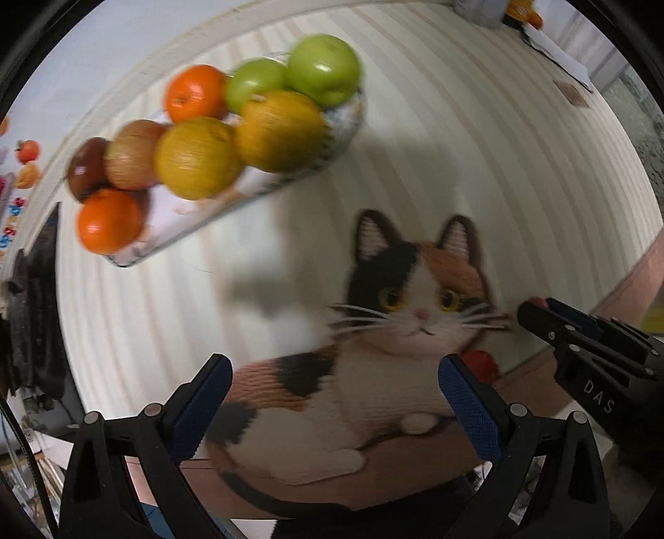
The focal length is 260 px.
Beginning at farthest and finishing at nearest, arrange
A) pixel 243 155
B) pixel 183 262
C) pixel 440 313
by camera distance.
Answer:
pixel 183 262 → pixel 440 313 → pixel 243 155

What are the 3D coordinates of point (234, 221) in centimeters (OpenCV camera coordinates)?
(-7.7, -4.7, 18.3)

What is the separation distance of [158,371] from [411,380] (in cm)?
21.5

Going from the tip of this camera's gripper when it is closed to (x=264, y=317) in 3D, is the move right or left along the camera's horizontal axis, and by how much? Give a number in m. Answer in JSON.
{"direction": "left", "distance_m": 0.049}

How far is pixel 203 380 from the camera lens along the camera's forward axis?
0.275ft

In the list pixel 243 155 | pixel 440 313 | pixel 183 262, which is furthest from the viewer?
pixel 183 262

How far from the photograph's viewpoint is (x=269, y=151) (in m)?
0.135

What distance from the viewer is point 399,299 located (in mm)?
168

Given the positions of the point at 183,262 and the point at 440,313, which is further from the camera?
the point at 183,262

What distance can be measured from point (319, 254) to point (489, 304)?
0.129m

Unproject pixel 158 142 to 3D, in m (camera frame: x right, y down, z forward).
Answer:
(-0.145, -0.115, 0.149)

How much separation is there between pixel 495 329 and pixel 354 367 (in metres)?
0.109

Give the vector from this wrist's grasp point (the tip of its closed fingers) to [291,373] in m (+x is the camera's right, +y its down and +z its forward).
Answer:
(-0.029, 0.030, 0.040)

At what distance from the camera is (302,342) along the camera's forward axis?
0.563ft

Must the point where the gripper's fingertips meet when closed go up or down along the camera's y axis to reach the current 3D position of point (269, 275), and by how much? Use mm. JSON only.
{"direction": "up", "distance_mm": 39}

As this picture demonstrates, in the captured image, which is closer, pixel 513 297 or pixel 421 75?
pixel 513 297

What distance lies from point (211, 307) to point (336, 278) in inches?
3.87

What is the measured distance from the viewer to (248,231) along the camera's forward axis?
18.1cm

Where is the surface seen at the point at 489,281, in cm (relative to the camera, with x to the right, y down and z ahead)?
(11.5, 0.0, 16.3)

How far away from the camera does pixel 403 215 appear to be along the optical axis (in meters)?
0.172

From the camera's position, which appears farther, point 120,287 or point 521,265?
point 120,287

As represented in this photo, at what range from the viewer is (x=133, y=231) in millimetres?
165

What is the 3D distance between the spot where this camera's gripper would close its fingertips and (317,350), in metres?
0.043

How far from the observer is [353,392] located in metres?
0.166

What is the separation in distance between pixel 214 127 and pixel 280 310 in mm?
134

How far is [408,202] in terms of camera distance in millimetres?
172

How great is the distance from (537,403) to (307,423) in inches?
7.76
